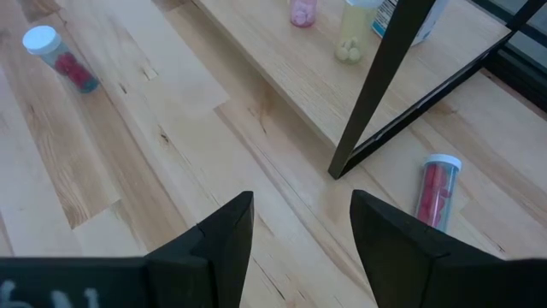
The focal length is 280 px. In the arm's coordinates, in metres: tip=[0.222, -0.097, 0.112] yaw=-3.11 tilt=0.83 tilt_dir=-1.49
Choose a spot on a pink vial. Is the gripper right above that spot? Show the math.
Pink vial: at (306, 20)
Going straight down, the gripper lands at: (299, 249)
Gap right in the picture ≈ 0.012 m
Gap up in the picture ≈ 0.182 m
Picture right, in the arm's axes = (cos(yaw), sin(yaw)) = (cos(-3.11), sin(-3.11)) = (-1.000, -0.032)
Picture up, in the arm's axes = (-sin(yaw), cos(yaw)) = (0.032, -1.000)
Move = gap right · picture right + gap up · picture up = 0.012 · (-1.000, -0.032) + 0.182 · (0.032, -1.000) = (-0.006, -0.182) m
New position = tip + move = (0.222, -0.097) + (-0.006, -0.182) = (0.216, -0.279) m
Distance to move = √((-0.006)² + (-0.182)²) = 0.182 m
Lined up (within 0.02 m)? 0.182 ≥ 0.02, so no
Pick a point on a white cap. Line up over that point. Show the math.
White cap: at (43, 38)
Going straight down, the gripper lands at: (299, 249)
Gap right in the picture ≈ -0.209 m
Gap up in the picture ≈ 0.158 m
Picture right, in the arm's axes = (cos(yaw), sin(yaw)) = (cos(-3.11), sin(-3.11)) = (-1.000, -0.032)
Picture up, in the arm's axes = (-sin(yaw), cos(yaw)) = (0.032, -1.000)
Move = gap right · picture right + gap up · picture up = -0.209 · (-1.000, -0.032) + 0.158 · (0.032, -1.000) = (0.214, -0.151) m
New position = tip + move = (0.222, -0.097) + (0.214, -0.151) = (0.436, -0.248) m
Distance to move = √(0.214² + (-0.151)²) = 0.262 m
Already lined up (within 0.02 m)? 0.262 ≥ 0.02, so no
